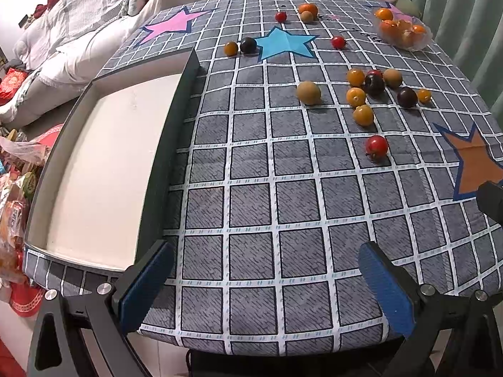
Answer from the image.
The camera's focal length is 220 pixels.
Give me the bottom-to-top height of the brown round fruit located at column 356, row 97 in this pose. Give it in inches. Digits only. 0.7
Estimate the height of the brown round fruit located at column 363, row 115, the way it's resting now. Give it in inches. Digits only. 0.6
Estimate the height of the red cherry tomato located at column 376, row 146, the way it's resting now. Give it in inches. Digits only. 0.6
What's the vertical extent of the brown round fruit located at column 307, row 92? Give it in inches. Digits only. 0.8
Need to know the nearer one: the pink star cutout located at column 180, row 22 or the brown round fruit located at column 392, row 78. brown round fruit
